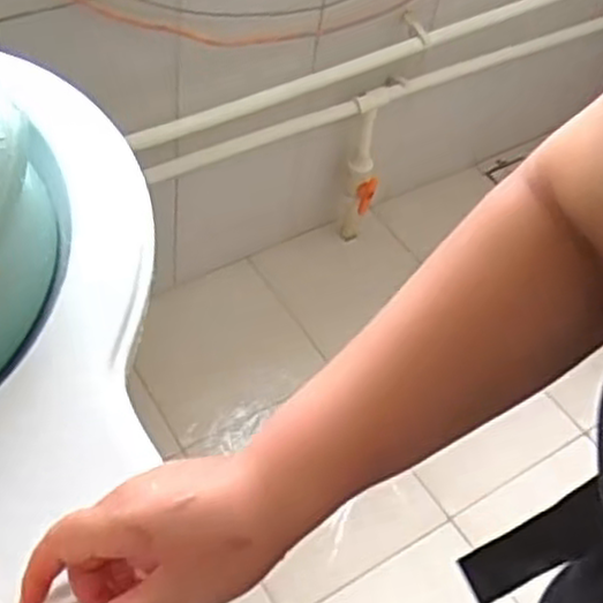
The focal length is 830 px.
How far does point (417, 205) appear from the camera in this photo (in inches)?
73.21

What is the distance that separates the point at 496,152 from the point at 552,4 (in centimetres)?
44.4

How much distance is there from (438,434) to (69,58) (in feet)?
2.620

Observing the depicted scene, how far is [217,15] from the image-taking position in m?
1.118

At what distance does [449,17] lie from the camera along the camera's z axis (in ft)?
4.547

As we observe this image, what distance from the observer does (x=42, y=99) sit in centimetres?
73.8

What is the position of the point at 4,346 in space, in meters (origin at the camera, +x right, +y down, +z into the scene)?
(-0.206, 0.030, 0.562)

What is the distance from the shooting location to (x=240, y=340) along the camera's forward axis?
4.940ft

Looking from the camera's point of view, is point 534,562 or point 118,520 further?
point 534,562

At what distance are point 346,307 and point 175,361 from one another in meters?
0.501

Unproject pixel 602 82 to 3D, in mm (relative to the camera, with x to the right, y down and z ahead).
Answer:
(694, -515, 1927)

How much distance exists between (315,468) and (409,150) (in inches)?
57.25

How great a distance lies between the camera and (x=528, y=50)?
1.613 meters

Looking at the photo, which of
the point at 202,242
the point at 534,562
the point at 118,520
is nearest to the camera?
the point at 118,520

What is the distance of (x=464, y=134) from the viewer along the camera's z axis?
6.016 feet

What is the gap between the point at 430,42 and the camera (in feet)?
4.571

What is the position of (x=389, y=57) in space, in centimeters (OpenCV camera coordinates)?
(14.3, -40.7, 134.3)

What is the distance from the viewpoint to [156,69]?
1.106 metres

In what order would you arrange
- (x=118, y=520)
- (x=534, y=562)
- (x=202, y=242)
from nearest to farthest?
1. (x=118, y=520)
2. (x=534, y=562)
3. (x=202, y=242)

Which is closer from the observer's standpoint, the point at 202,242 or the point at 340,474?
the point at 340,474

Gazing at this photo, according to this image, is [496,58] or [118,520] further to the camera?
[496,58]

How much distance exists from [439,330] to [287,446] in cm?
9.0

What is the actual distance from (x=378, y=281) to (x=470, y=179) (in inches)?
12.57
